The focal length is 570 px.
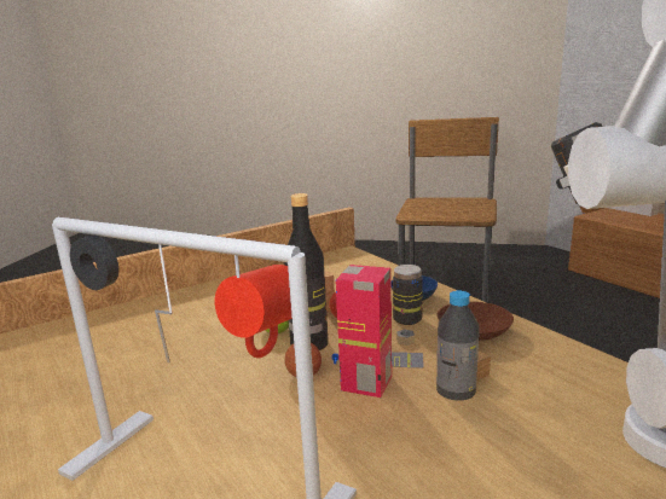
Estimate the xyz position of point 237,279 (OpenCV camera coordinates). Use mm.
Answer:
(-103, 32, 596)

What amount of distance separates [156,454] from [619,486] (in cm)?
62.6

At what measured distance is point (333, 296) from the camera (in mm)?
1201

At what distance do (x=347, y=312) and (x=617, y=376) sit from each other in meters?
0.467

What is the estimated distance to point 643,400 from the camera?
2.572 ft

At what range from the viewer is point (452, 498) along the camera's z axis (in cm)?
71.6

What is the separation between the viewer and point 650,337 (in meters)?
2.429

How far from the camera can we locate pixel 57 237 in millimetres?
713

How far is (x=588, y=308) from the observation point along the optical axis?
271.3 cm

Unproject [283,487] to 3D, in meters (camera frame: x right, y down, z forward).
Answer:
(-0.067, 0.318, 0.739)

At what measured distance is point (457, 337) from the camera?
34.82 inches

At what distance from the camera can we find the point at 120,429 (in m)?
0.849

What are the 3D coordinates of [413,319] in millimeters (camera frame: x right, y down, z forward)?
(164, 144, 1174)

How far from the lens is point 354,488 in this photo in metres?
0.719
